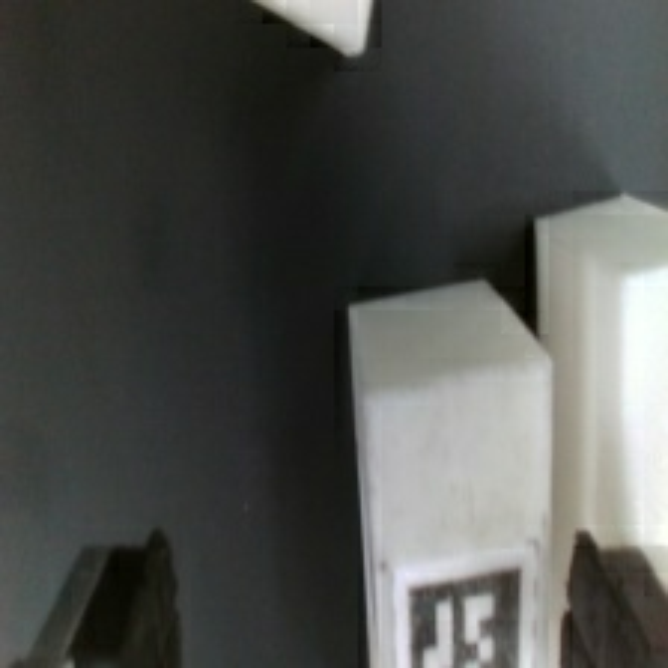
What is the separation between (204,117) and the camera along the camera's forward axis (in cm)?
9.6

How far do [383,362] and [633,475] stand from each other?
44 millimetres

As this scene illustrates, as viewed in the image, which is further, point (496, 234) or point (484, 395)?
point (496, 234)

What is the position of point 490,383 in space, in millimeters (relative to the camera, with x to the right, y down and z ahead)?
(24, 5, 76)

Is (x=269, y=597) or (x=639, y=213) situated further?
(x=269, y=597)

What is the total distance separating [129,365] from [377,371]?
5.7 cm

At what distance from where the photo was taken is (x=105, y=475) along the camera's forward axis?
0.349ft

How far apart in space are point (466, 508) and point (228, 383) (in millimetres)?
54

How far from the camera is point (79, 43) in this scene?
0.092 m

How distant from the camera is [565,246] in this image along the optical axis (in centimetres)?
9.2

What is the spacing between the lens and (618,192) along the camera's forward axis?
104 mm

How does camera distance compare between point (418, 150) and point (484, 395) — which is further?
point (418, 150)

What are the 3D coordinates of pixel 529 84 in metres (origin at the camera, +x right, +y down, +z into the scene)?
(0.040, -0.029, 0.099)

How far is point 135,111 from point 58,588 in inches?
2.58

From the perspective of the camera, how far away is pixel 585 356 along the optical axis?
3.45 inches

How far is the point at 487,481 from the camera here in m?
0.079

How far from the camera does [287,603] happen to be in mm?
115

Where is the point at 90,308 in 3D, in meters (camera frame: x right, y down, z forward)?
(-0.053, -0.002, 0.100)

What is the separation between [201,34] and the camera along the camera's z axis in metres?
0.093

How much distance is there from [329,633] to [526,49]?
88 millimetres
